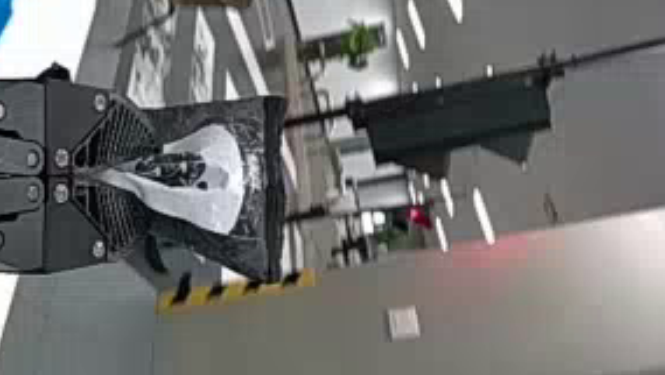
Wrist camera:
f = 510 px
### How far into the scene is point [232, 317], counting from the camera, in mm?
Approximately 2397 mm

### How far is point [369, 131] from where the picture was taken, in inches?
Approximately 79.4 in

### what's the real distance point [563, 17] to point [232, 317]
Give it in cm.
Approximately 307.6 cm

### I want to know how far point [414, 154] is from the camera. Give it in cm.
Approximately 202.1 cm

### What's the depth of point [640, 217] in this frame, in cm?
Approximately 233.0 cm

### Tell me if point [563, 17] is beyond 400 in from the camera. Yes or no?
No

